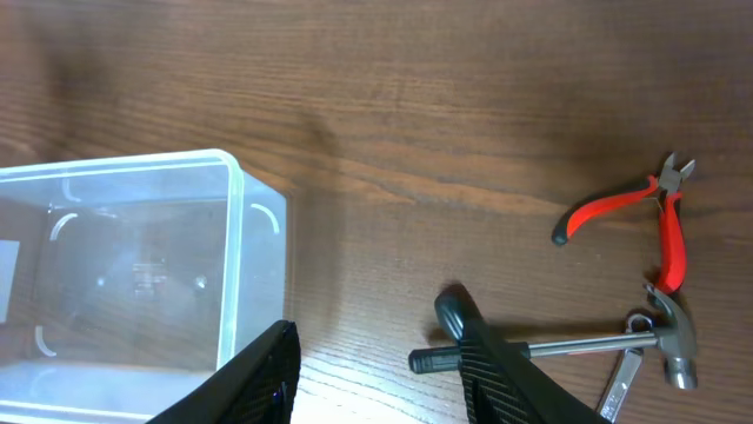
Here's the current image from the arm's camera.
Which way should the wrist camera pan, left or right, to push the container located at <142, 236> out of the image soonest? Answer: right
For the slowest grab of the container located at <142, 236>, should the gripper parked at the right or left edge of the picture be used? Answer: right
